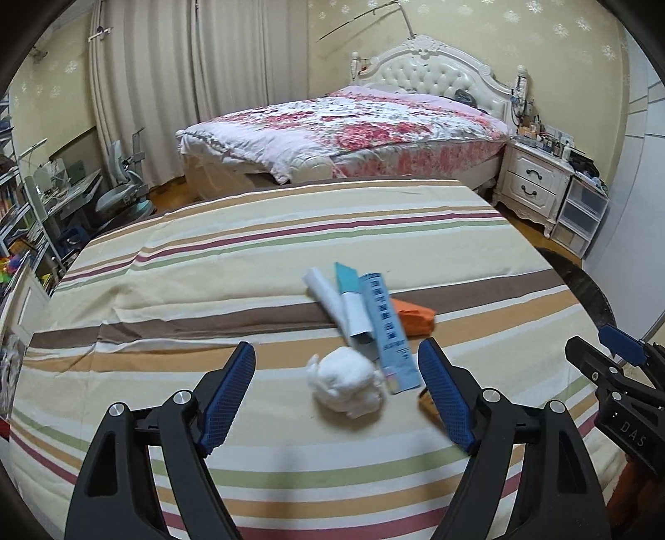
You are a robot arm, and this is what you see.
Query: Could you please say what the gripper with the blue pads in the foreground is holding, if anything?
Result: Nothing, it looks empty.
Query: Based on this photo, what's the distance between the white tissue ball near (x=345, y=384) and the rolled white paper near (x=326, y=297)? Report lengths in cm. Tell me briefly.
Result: Approximately 8.4 cm.
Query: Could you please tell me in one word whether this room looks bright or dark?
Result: Bright
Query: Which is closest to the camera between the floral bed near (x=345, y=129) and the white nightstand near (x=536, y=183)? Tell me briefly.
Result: It's the floral bed.
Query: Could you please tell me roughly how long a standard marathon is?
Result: A standard marathon is about 42.2 kilometres long.
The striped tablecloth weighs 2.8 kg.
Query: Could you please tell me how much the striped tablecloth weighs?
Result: 2.8 kg
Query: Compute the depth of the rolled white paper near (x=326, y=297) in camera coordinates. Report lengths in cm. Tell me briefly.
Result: Depth: 20.5 cm.
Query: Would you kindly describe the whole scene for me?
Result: This is a bedroom seen past black gripper fingers with blue pads, with a table covered by a striped cloth in front. A few small items lie in the middle of the table, including a crumpled white ball and a blue strip. Behind it are a bed with floral bedding, a white nightstand, long curtains and a desk area with a chair.
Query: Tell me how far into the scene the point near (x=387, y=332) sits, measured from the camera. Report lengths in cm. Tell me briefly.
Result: The depth is 17.4 cm.
